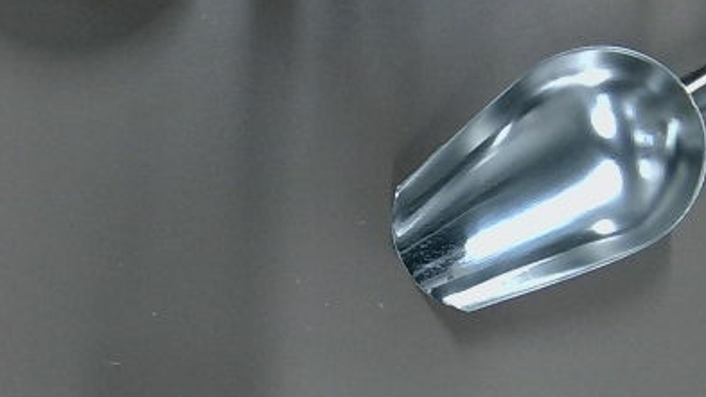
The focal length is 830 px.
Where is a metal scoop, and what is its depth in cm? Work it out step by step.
Position in the image: (581, 164)
Opposite edges: (612, 47), (679, 219)
Apparent size = √((679 − 612)² + (219 − 47)²) = 185 px
Physical size ≈ 8.6 cm
Distance from the camera = focal length × physical size / apparent size = 830 × 8.6 / 185 = 38.6 cm
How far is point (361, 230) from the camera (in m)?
0.421
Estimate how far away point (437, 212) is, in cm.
40.0
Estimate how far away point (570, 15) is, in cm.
42.5
